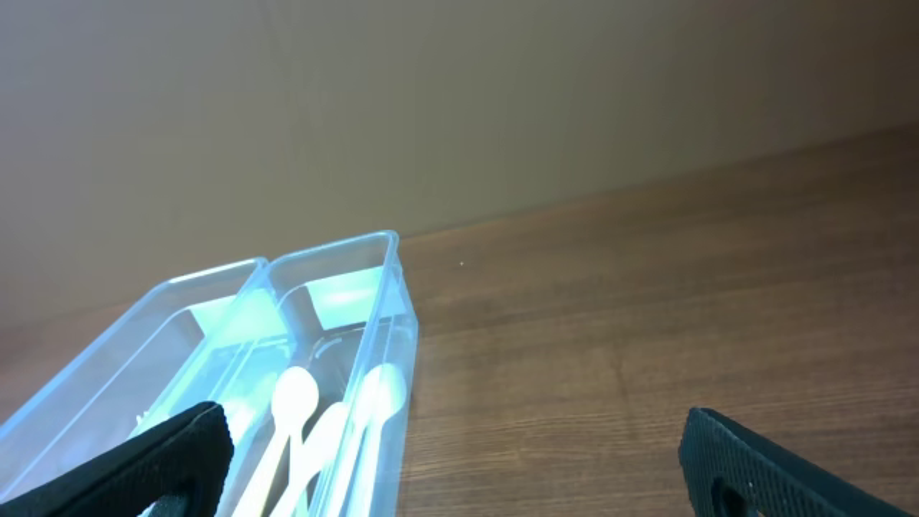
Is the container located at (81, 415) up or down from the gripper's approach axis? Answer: Down.
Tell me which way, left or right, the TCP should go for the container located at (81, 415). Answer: Left.
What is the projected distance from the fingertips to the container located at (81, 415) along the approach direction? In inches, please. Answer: 8.1 in.
